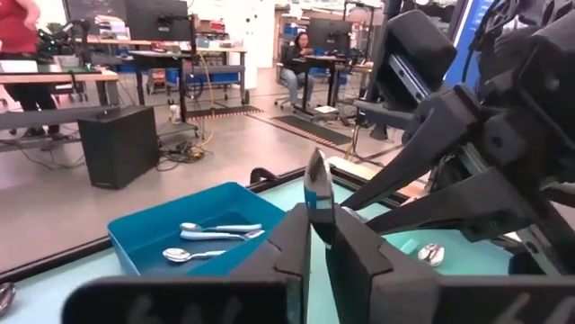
[request] When you look at this picture and think about how far things are from the camera, which would you say is nearer, the spot at pixel 447,134 or the spot at pixel 277,281? Reply in plain English.
[reply] The nearer one is the spot at pixel 277,281.
[request] Can you tell how far the spot at pixel 84,234 is from the camera? I need it in m. A rough figure will do. Reply in plain English.
[reply] Roughly 1.9 metres.
[request] Is the spot at pixel 407,163 further back in the scene than the spot at pixel 72,138?
[reply] No
